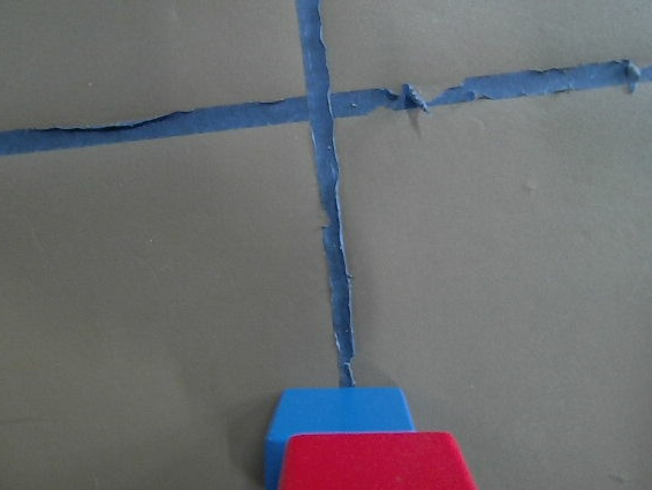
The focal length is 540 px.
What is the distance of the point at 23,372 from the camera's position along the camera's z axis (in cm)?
22.4

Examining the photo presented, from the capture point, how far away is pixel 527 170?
0.21m

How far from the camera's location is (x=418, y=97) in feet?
0.70

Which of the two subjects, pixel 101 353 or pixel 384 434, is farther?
pixel 101 353

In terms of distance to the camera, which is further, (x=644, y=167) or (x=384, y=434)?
(x=644, y=167)

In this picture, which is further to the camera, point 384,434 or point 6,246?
point 6,246

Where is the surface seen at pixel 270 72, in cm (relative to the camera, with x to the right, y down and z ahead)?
(-2.2, -6.9, 21.5)

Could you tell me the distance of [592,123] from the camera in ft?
0.70

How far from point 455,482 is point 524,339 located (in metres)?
0.10

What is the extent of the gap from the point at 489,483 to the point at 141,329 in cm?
15.7

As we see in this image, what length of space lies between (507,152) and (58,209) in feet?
0.60

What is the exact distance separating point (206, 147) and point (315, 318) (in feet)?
0.27

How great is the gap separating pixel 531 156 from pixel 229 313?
0.14 metres

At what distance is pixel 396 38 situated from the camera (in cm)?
21.3

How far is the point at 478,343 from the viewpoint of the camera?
0.22 metres

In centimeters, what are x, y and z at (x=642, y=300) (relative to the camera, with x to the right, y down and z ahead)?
(13.0, 2.3, 21.7)

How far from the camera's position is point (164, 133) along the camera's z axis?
0.22 metres

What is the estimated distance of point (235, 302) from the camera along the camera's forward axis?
0.22 meters

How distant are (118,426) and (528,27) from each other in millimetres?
233

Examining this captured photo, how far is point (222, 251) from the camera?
219 mm

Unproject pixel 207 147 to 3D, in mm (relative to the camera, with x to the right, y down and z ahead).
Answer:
(-48, -40, 217)
